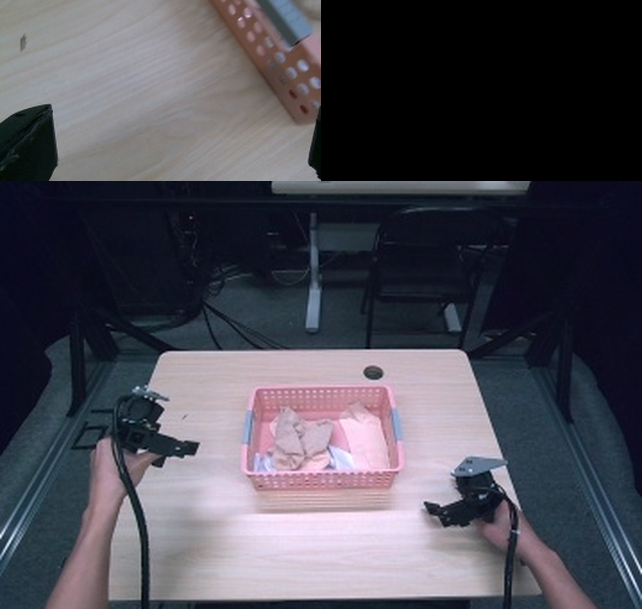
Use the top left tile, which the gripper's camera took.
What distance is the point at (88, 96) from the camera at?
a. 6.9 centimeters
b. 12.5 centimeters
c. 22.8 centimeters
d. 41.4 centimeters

c

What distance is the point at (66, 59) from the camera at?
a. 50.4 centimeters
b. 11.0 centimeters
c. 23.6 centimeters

c

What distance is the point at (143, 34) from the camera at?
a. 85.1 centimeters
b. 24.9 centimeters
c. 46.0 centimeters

b

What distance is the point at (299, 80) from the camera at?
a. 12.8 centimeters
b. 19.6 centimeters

b

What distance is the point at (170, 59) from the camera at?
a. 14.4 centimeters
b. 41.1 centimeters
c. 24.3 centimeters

c

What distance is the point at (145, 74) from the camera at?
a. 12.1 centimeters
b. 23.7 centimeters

b

